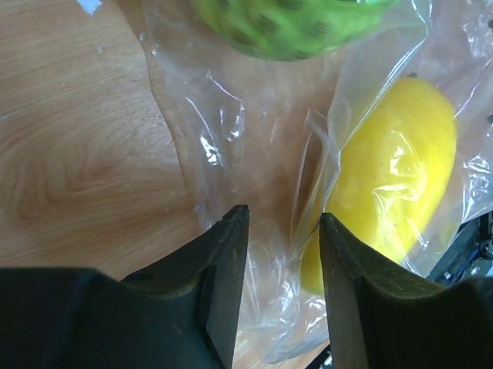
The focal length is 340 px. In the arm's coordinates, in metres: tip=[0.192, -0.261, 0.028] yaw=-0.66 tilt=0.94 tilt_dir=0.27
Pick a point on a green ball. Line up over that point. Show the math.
Green ball: at (276, 10)
Where the gripper would land: (255, 205)
Error right in the picture ≈ -0.024 m (measured in the arm's xy plane; from this camera angle, the point appears right of the landing spot)
Error up in the picture ≈ 0.075 m
Picture right, in the arm's axes = (cos(yaw), sin(yaw)) = (cos(-0.66), sin(-0.66)) = (0.790, -0.613)
Picture up, in the arm's axes = (-sin(yaw), cos(yaw)) = (0.613, 0.790)
Move = error right * picture right + error up * picture up = -0.024 * (0.790, -0.613) + 0.075 * (0.613, 0.790) = (0.027, 0.074) m
Target = tip + move = (0.192, -0.261) + (0.027, 0.074) = (0.219, -0.187) m
Distance to move = sqrt(0.027^2 + 0.074^2) = 0.079 m
Lined up before the move (within 0.02 m)? 0.079 >= 0.02, so no
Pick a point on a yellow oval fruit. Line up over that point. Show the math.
Yellow oval fruit: at (388, 190)
Where the gripper would land: (255, 205)
Error right in the picture ≈ 0.039 m
Error up in the picture ≈ 0.012 m
Picture right, in the arm's axes = (cos(yaw), sin(yaw)) = (cos(-0.66), sin(-0.66)) = (0.790, -0.613)
Picture up, in the arm's axes = (-sin(yaw), cos(yaw)) = (0.613, 0.790)
Move = error right * picture right + error up * picture up = 0.039 * (0.790, -0.613) + 0.012 * (0.613, 0.790) = (0.038, -0.014) m
Target = tip + move = (0.192, -0.261) + (0.038, -0.014) = (0.230, -0.275) m
Distance to move = sqrt(0.038^2 + (-0.014)^2) = 0.040 m
Lined up before the move (within 0.02 m)? 0.040 >= 0.02, so no
